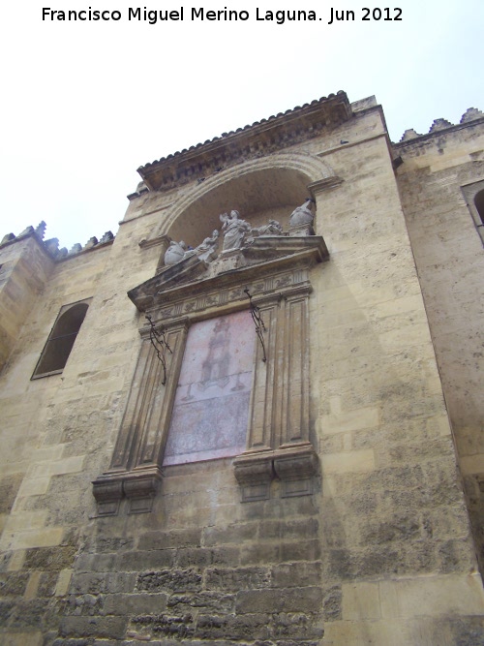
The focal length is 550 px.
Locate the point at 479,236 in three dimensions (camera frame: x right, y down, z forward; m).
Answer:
(3.47, -1.26, 8.04)

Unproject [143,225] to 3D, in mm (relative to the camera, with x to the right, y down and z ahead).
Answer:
(-2032, -2022, 11383)

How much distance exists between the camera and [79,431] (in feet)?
24.6

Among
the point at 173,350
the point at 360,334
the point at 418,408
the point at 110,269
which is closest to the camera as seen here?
the point at 418,408

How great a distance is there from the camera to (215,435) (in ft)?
21.2

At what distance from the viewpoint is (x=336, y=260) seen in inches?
303

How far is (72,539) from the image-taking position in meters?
6.34

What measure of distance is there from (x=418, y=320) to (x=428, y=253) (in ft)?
7.90

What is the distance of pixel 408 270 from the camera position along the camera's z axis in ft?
22.5

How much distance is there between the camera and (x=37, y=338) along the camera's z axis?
36.0 feet

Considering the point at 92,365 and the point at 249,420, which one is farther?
the point at 92,365

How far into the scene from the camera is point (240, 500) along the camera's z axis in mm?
5621

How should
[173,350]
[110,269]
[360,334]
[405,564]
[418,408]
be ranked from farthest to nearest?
[110,269] → [173,350] → [360,334] → [418,408] → [405,564]

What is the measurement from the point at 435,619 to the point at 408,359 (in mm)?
2560

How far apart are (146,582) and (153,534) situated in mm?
490

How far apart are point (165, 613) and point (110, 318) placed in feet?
16.6

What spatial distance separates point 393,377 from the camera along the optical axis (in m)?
5.85

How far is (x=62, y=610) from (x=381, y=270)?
212 inches

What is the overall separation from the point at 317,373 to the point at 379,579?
239 cm

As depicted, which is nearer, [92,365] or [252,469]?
[252,469]

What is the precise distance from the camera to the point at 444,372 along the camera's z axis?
671cm

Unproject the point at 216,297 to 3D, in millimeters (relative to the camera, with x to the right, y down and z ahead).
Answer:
(-385, -378, 8258)

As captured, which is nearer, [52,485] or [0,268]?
[52,485]
